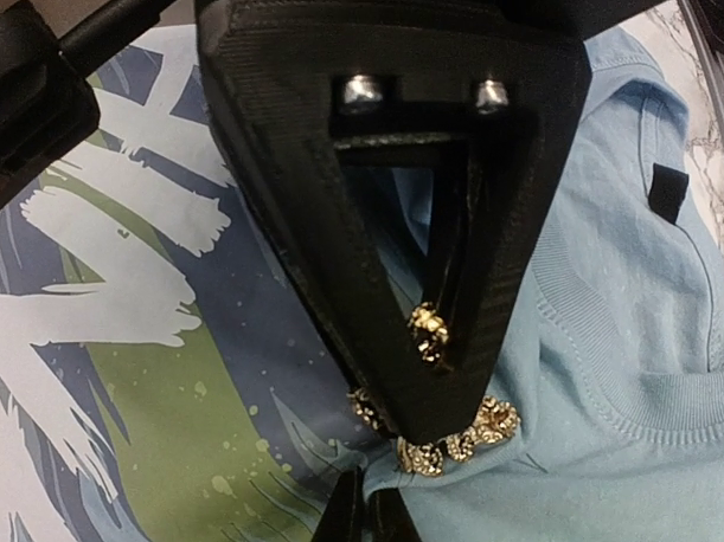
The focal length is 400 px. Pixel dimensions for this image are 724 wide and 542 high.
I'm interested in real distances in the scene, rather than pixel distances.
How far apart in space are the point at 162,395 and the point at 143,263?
45mm

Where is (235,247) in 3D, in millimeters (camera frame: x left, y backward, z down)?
(40, -121, -7)

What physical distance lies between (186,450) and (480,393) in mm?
81

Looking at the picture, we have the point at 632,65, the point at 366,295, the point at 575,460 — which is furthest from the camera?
the point at 632,65

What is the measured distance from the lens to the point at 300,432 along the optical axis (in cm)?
10.0

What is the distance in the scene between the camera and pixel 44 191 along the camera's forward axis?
0.437 ft

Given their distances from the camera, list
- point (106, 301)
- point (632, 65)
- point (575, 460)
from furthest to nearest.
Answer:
point (632, 65) > point (106, 301) > point (575, 460)

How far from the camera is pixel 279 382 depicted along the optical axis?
0.10 meters

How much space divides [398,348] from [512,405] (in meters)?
0.05

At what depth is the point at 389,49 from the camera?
0.05 m

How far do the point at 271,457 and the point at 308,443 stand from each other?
0.01m

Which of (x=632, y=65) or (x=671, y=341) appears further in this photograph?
(x=632, y=65)

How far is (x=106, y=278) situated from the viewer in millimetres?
118

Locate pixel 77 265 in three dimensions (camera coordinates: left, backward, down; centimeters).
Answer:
(10.3, -12.0, -0.2)

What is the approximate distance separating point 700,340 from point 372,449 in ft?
0.38

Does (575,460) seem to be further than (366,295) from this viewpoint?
Yes

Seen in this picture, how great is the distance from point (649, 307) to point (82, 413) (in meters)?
0.19

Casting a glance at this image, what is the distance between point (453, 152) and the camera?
3.14 inches

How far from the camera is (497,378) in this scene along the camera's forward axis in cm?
10.1

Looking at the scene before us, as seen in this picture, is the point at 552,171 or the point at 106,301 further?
the point at 106,301

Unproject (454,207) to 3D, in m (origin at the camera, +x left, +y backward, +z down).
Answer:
(-0.019, -0.081, -0.013)

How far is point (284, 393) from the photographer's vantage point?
10.4 centimetres

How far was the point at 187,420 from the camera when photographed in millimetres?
101
